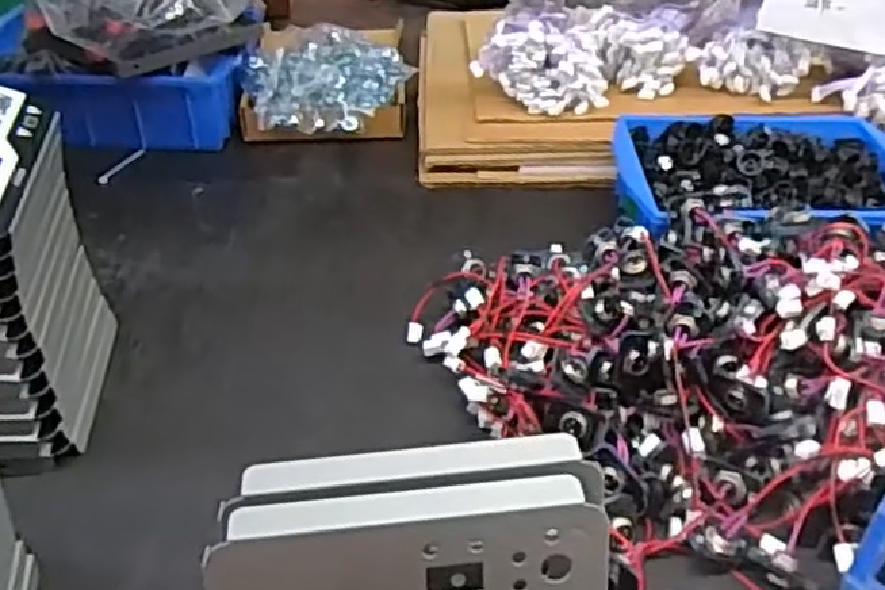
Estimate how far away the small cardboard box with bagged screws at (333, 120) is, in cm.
97.0
